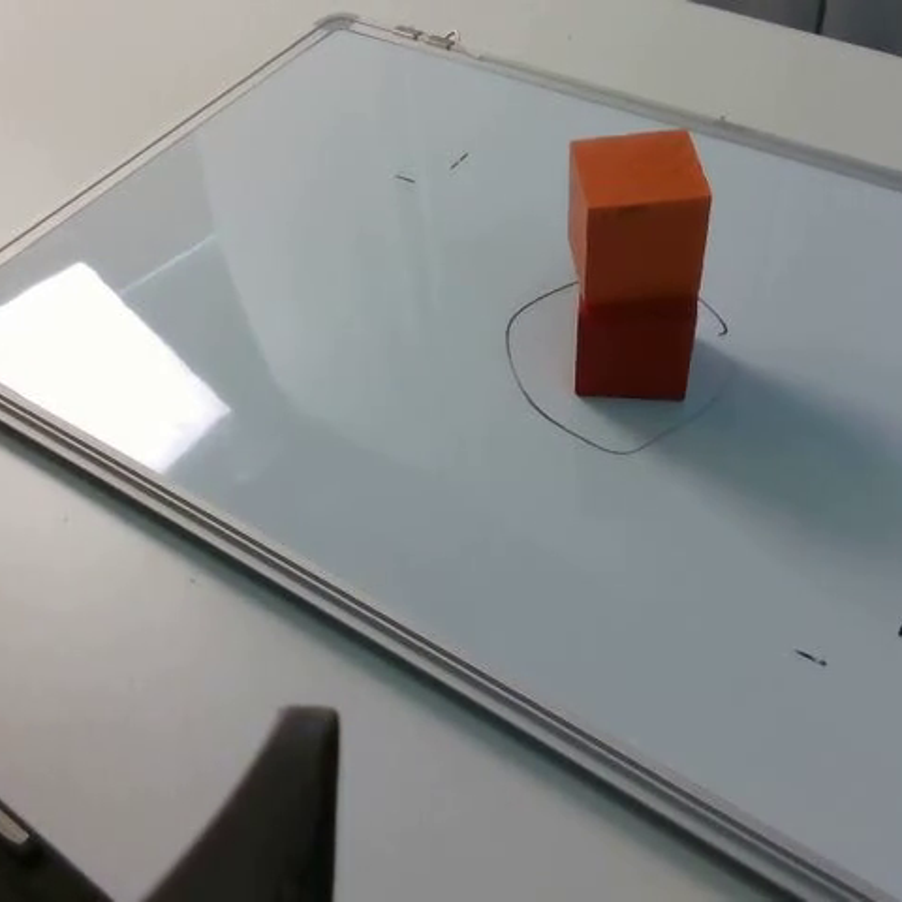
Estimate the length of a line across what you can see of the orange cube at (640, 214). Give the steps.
Real span ≈ 6.9 cm
Edge pixels: (640, 134), (640, 301)
Apparent span = 301 - 134 = 167 px
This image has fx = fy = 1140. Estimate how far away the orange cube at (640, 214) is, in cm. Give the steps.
Depth = focal length * real span / apparent span = 1140 * 6.9 / 167 = 47.1 cm
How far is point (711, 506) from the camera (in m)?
0.480
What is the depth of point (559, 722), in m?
0.422
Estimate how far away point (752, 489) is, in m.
0.484
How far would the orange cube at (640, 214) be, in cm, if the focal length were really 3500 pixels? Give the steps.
Depth = focal length * real span / apparent span = 3500 * 6.9 / 167 = 144.6 cm
